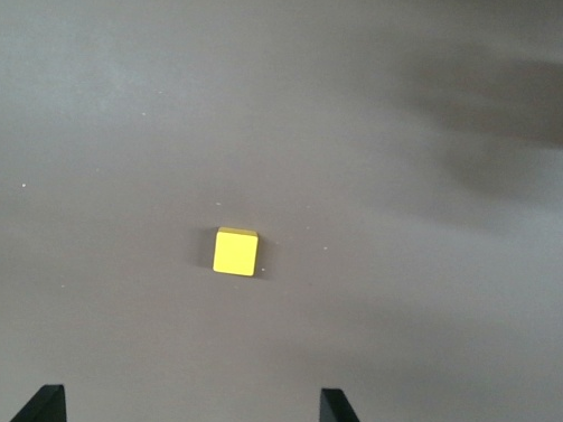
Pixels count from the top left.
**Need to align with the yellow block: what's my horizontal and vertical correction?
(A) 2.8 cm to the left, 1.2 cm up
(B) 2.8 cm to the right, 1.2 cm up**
B

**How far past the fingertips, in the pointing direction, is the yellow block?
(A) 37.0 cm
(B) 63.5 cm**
A

